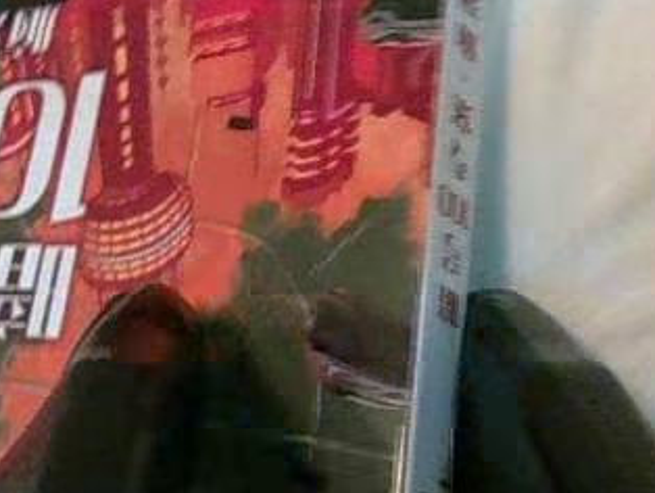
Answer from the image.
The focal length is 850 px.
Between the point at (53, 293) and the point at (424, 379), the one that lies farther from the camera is the point at (53, 293).
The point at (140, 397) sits seventy-six millimetres from the camera.
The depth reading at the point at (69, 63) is one hundred twenty-eight millimetres.
